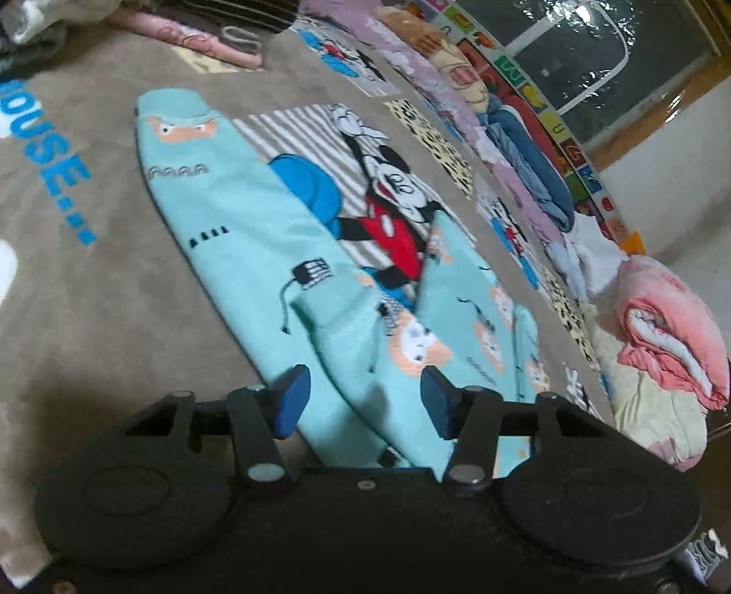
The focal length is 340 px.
> Looking at this photo, what's the depth of the point at (199,281)? Reply in plain English.
The distance from the camera to the point at (199,281) is 0.164 m.
> Let me know the depth of the point at (303,128). Reply in plain English.
From the viewpoint of this photo, the point at (303,128) is 0.331 m away.
> what depth is the point at (590,56) at
Reply in plain English.
Along the camera's viewing axis, the point at (590,56) is 1.110 m out.
> By what amount is the point at (623,154) deeper than the point at (171,152)? Reply in plain English.
In this image, the point at (623,154) is behind the point at (171,152) by roughly 1.150 m.
